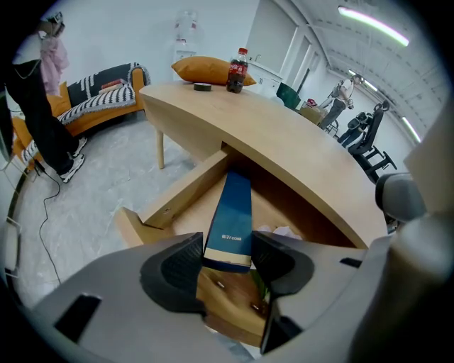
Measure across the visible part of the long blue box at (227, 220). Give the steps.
True size ≈ 4.0 cm
Opposite edges: (211, 220), (252, 222)
Size in the image = √((252 − 211)² + (222 − 220)²) = 41 px
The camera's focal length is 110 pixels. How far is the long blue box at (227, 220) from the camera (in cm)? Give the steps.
Distance from the camera = focal length × true size ÷ size in the image = 110 × 4.0 ÷ 41 = 10.7 cm
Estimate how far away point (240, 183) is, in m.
0.134
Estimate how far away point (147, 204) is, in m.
0.446
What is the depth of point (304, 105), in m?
2.611
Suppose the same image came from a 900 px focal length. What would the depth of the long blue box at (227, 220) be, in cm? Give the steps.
Distance from the camera = focal length × true size ÷ size in the image = 900 × 4.0 ÷ 41 = 87.8 cm
